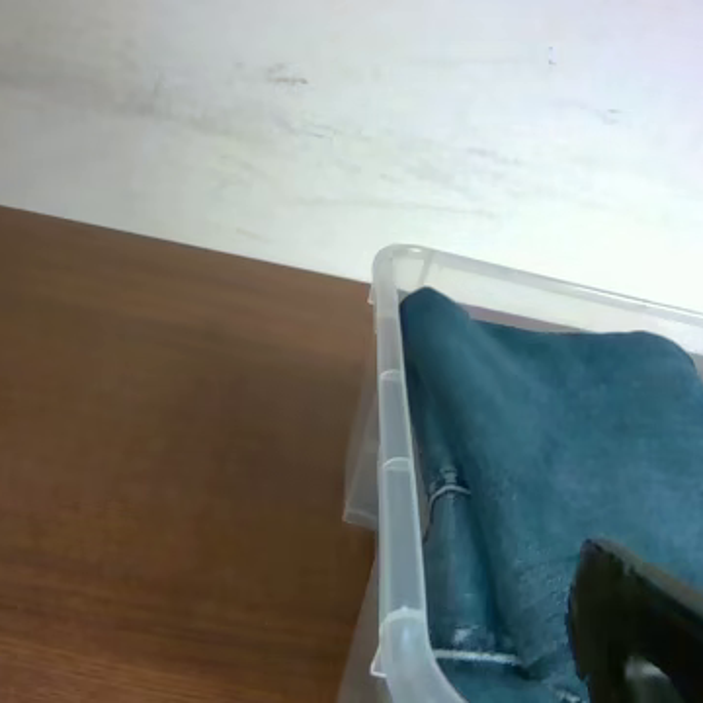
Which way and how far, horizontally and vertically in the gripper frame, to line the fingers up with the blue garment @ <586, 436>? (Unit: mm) It's 137 mm to the right and 80 mm down.
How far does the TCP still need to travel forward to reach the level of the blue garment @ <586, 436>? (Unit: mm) About 159 mm, forward only.
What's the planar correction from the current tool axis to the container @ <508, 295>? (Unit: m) In the tool frame, pointing the fingers straight at the container @ <508, 295> calls for a shift of 0.136 m to the right and 0.057 m down.
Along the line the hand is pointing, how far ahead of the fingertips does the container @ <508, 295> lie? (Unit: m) It's 0.268 m.
